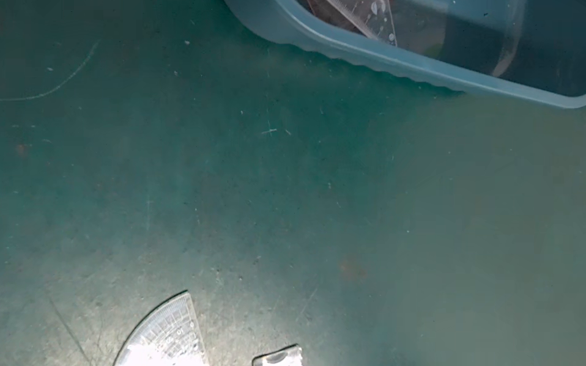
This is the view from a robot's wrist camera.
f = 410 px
Query: Give me the depth of the spot at pixel <375, 333>. Measure in centimetres.
Result: 27
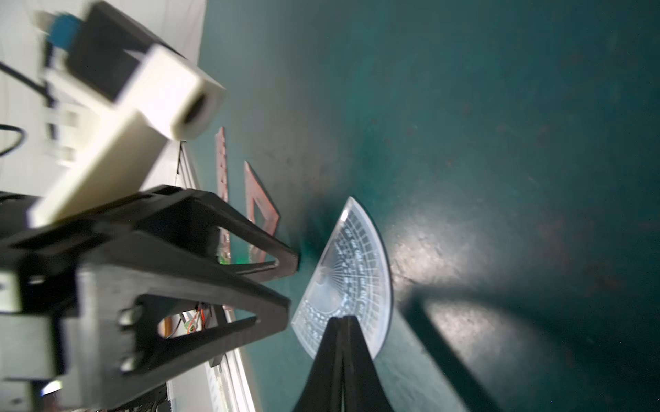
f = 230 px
Query: Give me the depth of the spot at pixel <579, 301>. Measure in centimetres.
Result: 7
